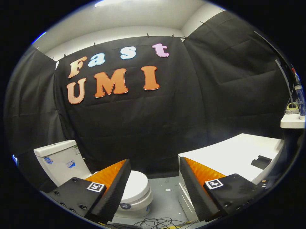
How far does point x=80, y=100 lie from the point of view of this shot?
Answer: about 43.1 inches
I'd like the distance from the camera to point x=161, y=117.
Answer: about 47.6 inches
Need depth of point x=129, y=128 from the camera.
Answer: about 47.0 inches
